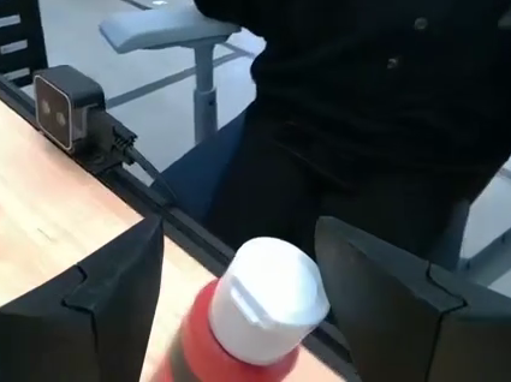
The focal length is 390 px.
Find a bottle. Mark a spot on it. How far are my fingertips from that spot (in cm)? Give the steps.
Where the fingertips would meet: at (242, 237), depth: about 11.0 cm
Bottle: at (260, 308), depth: about 10.8 cm
Ahead = object depth - fingertip depth = 10.8 - 11.0 = -0.2 cm
Right of the fingertips: about 0.5 cm
Down from the fingertips: about 1.9 cm
Total distance = sqrt(ahead^2 + right^2 + down^2) = sqrt((-0.2)^2 + 0.5^2 + 1.9^2) = 2.0 cm
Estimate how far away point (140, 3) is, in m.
2.99
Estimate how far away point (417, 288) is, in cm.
6.4
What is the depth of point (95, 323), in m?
0.06
